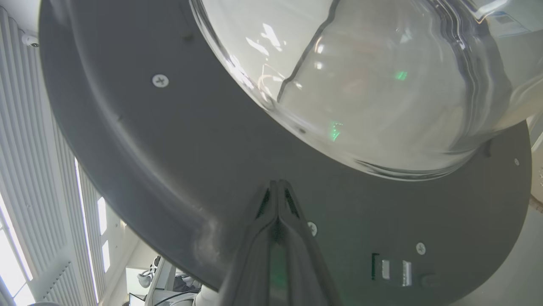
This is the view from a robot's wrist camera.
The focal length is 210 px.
Relative to the camera, pixel (77, 234) is deeper than pixel (46, 216) by 0.4 meters.
The camera is separated from pixel (85, 270) by 2.2 meters.
Between pixel (54, 233) and pixel (92, 229), the distance is 0.5 meters.
Measured from the camera, pixel (79, 259) sits behind pixel (54, 233) by 0.3 meters.
Pixel (79, 259) and pixel (85, 270) are 0.2 meters apart.
